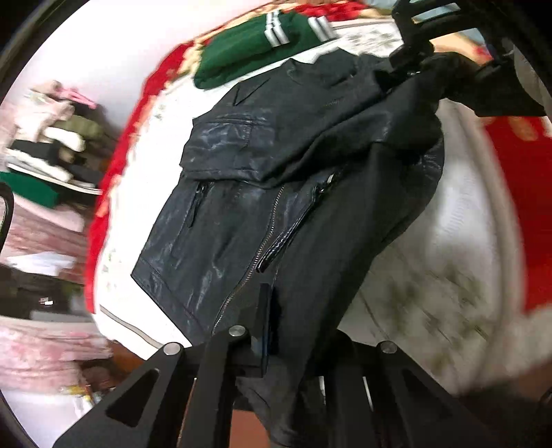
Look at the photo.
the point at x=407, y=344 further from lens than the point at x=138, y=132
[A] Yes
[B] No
B
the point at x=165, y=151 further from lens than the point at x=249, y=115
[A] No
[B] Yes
B
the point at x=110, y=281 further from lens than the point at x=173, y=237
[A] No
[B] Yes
B
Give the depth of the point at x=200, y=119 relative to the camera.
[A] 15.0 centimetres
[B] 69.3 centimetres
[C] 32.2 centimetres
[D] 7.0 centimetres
C
